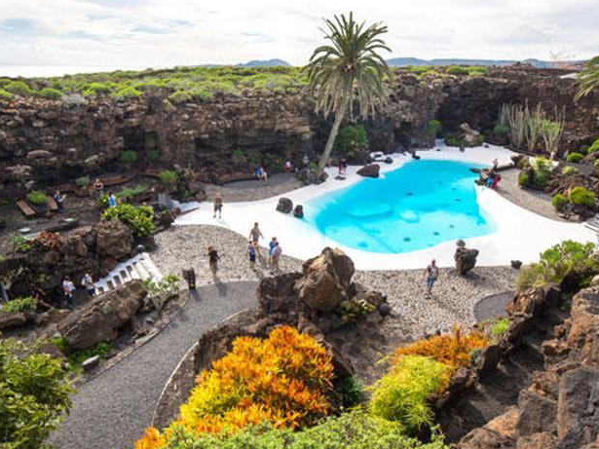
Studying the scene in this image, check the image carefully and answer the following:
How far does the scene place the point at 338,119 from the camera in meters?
32.9

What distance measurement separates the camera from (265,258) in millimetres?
22229

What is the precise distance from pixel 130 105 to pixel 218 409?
29526 mm

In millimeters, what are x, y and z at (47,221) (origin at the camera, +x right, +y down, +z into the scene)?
(-15338, -177, 24101)

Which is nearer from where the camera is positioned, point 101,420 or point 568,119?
point 101,420

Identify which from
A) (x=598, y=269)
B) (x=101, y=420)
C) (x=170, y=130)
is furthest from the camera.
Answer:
(x=170, y=130)

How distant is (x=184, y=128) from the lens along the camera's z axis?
3299cm

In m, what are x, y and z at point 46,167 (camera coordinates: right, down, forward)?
(-17.77, -4.03, 27.86)

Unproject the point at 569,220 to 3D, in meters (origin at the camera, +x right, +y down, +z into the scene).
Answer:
(18.42, -0.27, 26.83)

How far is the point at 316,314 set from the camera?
16117 millimetres

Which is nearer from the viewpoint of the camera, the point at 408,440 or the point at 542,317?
the point at 408,440

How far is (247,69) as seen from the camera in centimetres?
6374

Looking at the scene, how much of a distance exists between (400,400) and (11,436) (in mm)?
7858

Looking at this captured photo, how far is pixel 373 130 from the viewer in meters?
45.1

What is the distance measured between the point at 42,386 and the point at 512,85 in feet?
191

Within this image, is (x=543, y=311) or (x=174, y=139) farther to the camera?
(x=174, y=139)

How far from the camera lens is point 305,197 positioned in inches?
1278

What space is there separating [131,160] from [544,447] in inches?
1281

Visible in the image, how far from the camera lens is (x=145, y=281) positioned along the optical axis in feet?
58.5

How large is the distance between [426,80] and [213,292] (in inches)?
1755

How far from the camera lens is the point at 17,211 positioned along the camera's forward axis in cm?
2515

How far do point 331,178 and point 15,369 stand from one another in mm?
32192

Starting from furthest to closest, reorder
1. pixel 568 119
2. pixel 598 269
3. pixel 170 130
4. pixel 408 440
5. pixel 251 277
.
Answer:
1. pixel 568 119
2. pixel 170 130
3. pixel 251 277
4. pixel 598 269
5. pixel 408 440
